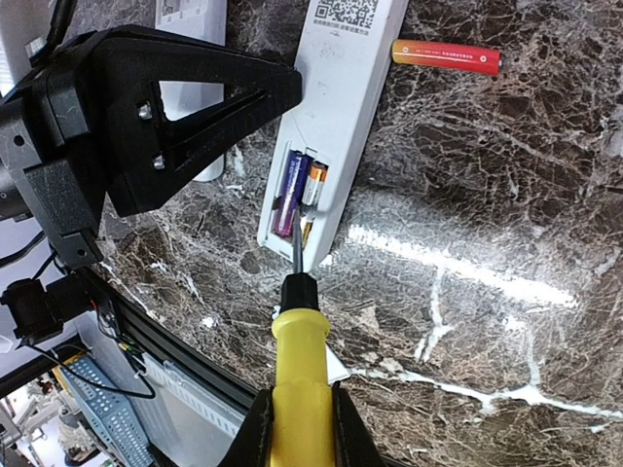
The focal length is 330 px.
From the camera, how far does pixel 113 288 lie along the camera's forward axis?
14.99 inches

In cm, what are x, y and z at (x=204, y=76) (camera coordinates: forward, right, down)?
(10.4, -3.4, -5.5)

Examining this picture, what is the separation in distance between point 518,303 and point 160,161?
0.164m

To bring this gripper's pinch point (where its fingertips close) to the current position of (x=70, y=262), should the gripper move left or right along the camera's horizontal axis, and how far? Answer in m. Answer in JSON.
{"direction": "left", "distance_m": 0.081}

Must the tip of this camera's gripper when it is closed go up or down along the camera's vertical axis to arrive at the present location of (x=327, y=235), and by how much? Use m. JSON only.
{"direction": "up", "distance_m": 0.051}

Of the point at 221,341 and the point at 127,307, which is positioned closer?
the point at 221,341

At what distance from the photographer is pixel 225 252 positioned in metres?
0.226

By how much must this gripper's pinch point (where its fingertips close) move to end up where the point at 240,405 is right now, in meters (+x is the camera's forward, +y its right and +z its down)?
(0.206, -0.062, 0.119)

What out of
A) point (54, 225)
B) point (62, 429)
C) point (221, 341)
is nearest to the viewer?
point (54, 225)

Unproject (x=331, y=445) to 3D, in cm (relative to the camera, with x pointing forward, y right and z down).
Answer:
(6.1, 0.6, 4.5)

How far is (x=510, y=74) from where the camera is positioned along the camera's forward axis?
10.3 cm

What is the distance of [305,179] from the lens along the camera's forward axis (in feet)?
0.486

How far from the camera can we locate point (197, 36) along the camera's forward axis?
155 mm

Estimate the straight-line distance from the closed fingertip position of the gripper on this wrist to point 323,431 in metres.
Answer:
0.025

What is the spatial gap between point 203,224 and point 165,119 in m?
0.104

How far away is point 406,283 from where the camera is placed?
0.160 metres

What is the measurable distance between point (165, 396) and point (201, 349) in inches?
7.47

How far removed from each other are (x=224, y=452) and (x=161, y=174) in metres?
0.413

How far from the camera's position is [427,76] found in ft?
0.398

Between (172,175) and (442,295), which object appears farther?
(442,295)

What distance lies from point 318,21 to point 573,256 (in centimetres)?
14.5

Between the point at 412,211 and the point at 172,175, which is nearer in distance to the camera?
the point at 172,175

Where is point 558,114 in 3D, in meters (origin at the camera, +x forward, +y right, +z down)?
(0.097, 0.099, -0.046)

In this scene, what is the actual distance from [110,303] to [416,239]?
1.274ft

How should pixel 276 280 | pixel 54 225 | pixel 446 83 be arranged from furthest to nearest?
1. pixel 276 280
2. pixel 446 83
3. pixel 54 225

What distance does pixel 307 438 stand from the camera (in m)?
0.066

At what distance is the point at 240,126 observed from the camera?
0.127m
